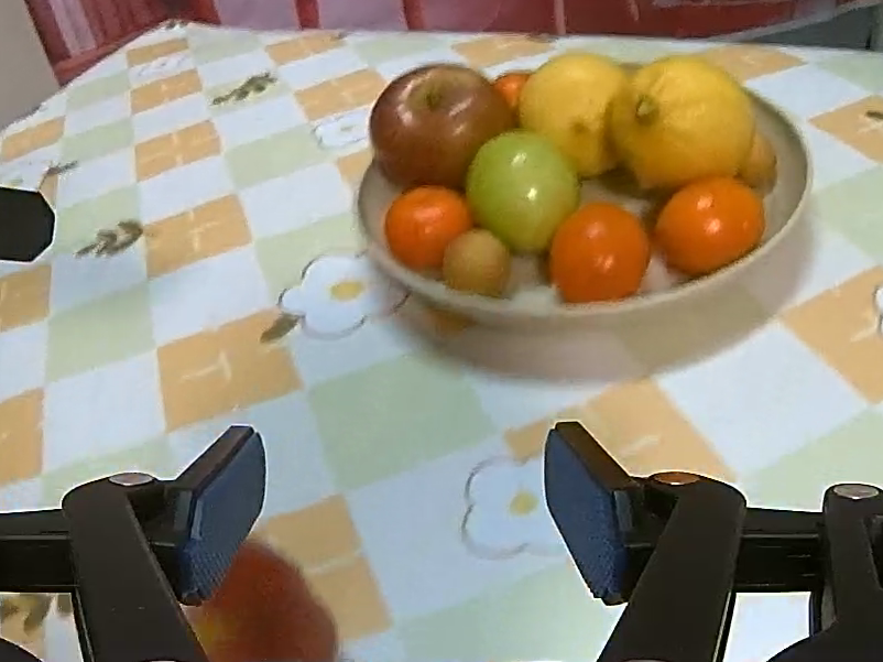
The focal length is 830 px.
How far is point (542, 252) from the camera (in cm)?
31.8
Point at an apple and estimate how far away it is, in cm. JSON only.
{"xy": [433, 117], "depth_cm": 34.7}
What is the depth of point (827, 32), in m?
1.166
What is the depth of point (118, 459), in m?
0.295
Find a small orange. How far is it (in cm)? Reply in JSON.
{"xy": [708, 220], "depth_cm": 28.6}
